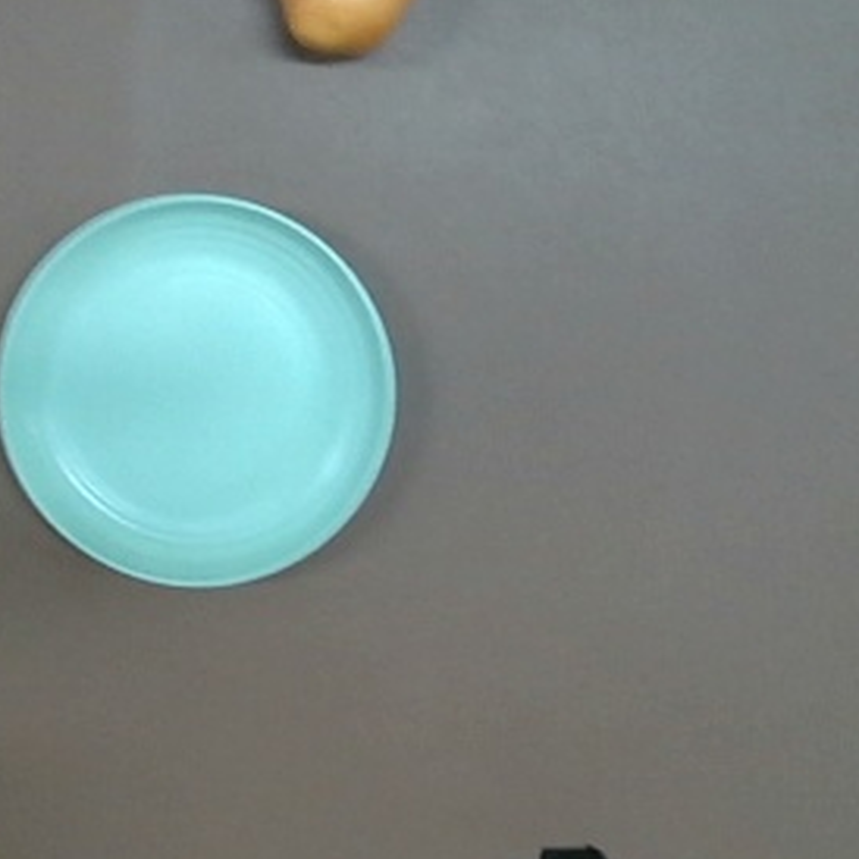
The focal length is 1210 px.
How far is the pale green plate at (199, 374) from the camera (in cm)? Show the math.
True size ≈ 19.7 cm
Edges: (194, 195), (194, 584)
Size in the image = 584 − 195 = 389 px
Distance = focal length × true size ÷ size in the image = 1210 × 19.7 ÷ 389 = 61.3 cm
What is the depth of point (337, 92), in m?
0.599
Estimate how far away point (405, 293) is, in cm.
61.6
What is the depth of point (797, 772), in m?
0.663
